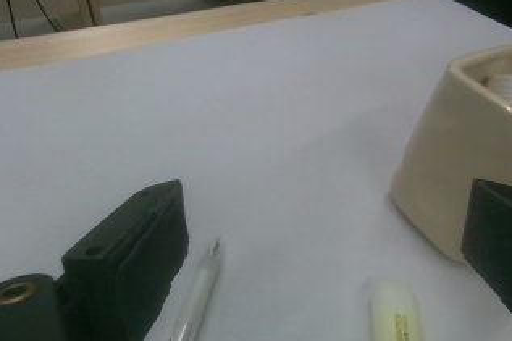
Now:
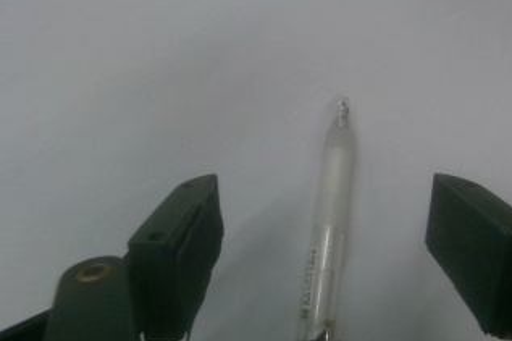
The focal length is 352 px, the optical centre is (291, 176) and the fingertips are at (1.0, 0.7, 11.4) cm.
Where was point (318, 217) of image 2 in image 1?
[180, 315]
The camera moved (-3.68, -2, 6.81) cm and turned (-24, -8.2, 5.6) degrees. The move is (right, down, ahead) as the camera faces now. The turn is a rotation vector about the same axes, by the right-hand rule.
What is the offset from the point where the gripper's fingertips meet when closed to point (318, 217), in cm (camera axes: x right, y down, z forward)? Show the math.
Match in image 1: (180, 315)
Lens distortion: small
Without the rotation = (180, 315) rotated by (24, 8.2, -5.6) degrees = (245, 166)
Shift in x = 245 - 318 = -73 px
Pixels from centre = 245 - 291 = -46 px
Depth = (focal length * move right - pixels from centre * move ahead) / shift = (352 * (-3.68) - (-46) * 6.81) / (-73) = (-1295.36 - (-313.26)) / (-73) = -982.1 / (-73) = 13.5 cm
Right of the camera = (x - centre x) * depth / focal length = (318 - 291) * 13.5 / 352 = 1.0 cm
Down from the camera = (y - centre y) * depth / focal length = (217 - 176) * 13.5 / 352 = 1.6 cm
From the fingertips = (right, down, depth) - fingertips = (1.0, 1.6, 13.5) - (1.0, 0.7, 11.4) = (0.0, 0.9, 2.1) cm
If I closed now, would that point be between the fingertips? no
